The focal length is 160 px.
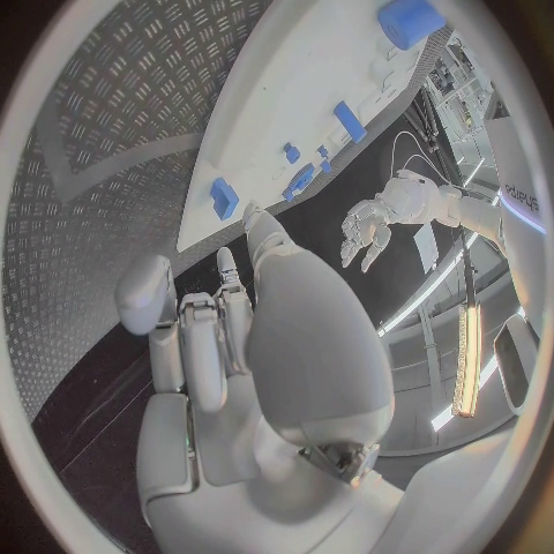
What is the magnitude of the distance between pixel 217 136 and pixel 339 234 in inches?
44.73

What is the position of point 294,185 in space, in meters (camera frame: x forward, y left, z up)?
(0.282, -0.046, 0.143)

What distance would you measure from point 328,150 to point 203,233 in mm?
287

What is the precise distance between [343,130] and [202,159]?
24.4cm

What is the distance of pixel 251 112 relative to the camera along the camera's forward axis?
2.85 inches

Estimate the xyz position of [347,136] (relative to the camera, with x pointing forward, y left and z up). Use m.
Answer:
(0.249, -0.158, 0.232)

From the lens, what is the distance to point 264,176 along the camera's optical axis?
0.635 ft

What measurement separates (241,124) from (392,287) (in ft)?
4.558

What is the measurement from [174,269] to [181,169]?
0.158 meters

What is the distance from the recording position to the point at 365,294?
1.104 metres

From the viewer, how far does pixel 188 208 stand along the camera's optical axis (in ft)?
0.419

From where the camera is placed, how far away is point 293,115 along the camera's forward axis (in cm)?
10.0

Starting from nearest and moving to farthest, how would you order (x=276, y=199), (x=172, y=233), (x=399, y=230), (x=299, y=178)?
(x=172, y=233), (x=299, y=178), (x=276, y=199), (x=399, y=230)

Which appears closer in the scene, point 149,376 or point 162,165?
point 162,165

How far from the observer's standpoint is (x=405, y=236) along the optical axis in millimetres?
925

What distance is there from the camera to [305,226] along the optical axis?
44.77 inches

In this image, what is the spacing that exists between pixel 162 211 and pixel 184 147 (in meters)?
0.051

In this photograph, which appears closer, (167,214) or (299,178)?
(167,214)

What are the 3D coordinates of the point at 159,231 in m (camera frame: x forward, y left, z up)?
(0.124, 0.106, 0.035)

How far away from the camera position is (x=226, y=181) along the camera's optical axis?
0.141 m

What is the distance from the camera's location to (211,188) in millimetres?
131

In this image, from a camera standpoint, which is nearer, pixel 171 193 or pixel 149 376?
pixel 171 193

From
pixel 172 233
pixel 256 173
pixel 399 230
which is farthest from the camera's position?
pixel 399 230
